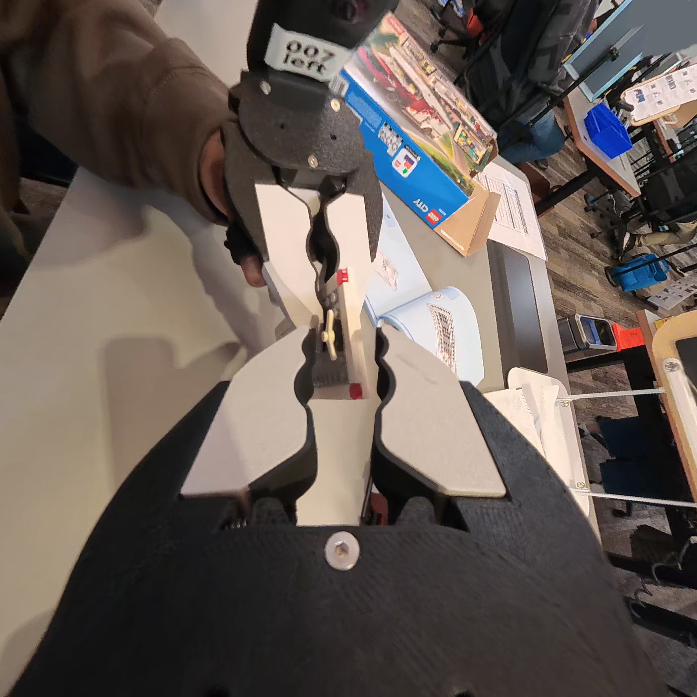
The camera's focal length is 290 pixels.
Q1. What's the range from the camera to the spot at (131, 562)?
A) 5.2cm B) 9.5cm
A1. A

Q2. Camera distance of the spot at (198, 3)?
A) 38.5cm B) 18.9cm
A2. A

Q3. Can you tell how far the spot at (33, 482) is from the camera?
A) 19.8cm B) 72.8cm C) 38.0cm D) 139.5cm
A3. A

